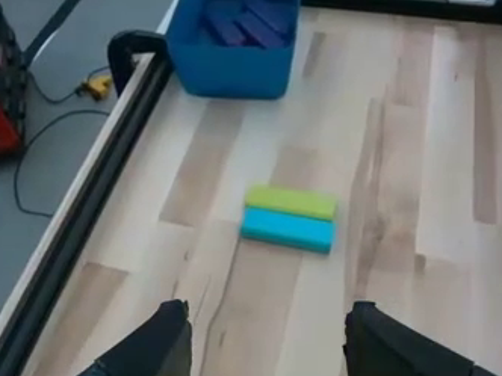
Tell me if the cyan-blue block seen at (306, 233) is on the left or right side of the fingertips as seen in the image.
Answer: right
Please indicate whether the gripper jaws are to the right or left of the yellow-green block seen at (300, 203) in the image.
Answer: left
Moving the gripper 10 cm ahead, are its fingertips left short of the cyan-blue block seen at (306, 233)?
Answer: yep
